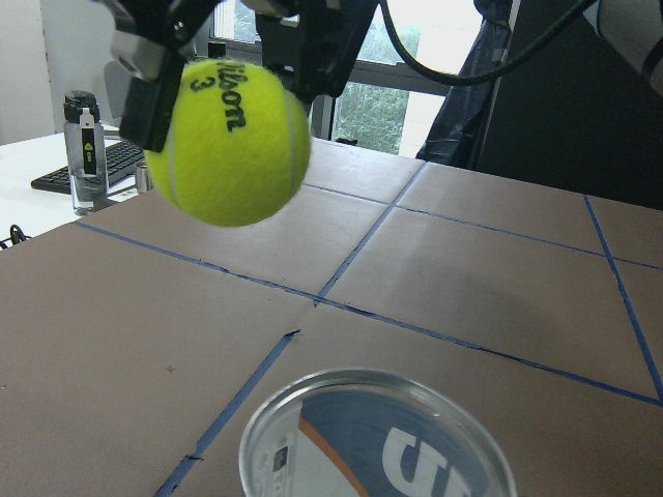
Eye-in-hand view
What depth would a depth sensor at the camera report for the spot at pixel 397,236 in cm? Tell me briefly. It's about 81.9 centimetres away.
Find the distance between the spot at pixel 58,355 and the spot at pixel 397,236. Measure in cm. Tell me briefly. Somewhere around 53.2 centimetres.
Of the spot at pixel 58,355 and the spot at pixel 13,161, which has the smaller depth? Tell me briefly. The spot at pixel 58,355, it seems.
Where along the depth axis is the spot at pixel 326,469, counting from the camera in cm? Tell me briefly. I'd say 38.2 centimetres.
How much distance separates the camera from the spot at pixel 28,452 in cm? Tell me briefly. Roughly 36.3 centimetres from the viewpoint.
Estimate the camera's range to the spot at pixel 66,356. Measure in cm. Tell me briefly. Estimated at 46.2 centimetres.
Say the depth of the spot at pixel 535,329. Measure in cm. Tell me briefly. Roughly 60.4 centimetres from the viewpoint.
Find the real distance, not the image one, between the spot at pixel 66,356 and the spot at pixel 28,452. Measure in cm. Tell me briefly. About 11.5 centimetres.
